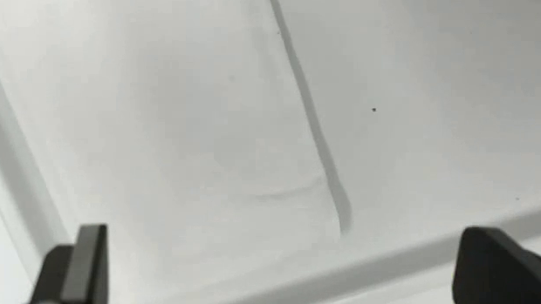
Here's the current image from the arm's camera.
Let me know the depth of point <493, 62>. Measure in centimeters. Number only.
38.6
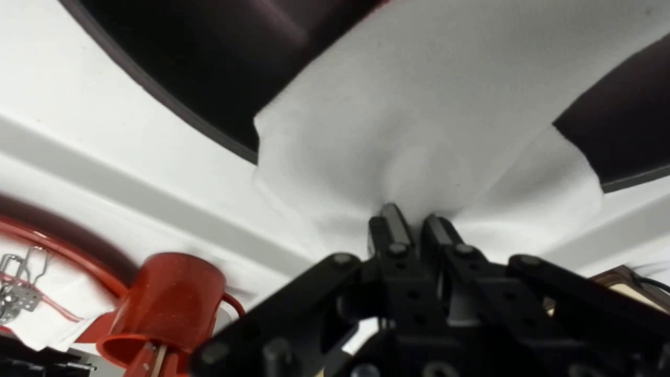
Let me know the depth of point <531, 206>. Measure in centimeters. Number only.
16.2
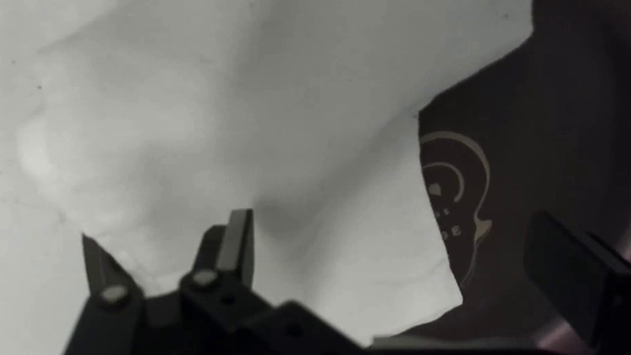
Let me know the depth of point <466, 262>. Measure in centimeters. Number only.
26.5
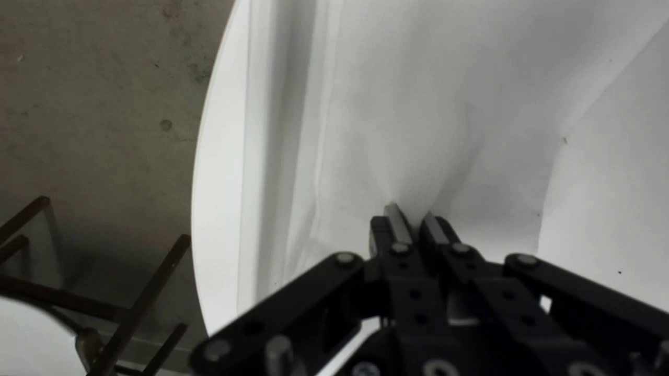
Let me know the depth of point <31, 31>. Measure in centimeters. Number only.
94.7
